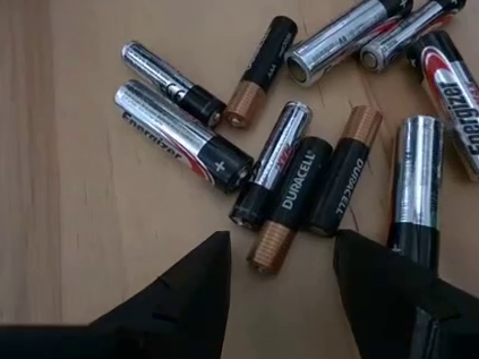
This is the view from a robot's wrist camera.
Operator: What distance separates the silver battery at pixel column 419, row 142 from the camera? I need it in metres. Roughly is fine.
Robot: Roughly 0.11 metres.
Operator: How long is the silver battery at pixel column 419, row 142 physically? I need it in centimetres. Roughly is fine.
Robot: Probably 3 centimetres.
